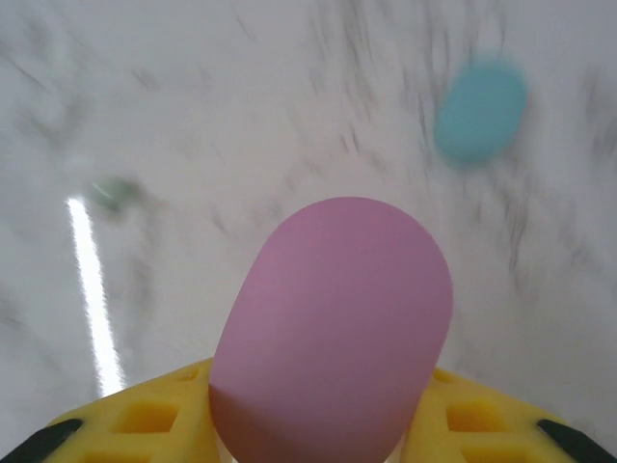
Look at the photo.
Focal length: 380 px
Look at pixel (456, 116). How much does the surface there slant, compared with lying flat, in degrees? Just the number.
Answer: 3
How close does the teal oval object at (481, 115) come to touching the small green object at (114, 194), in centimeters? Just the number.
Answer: 17
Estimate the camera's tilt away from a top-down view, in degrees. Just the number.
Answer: 13
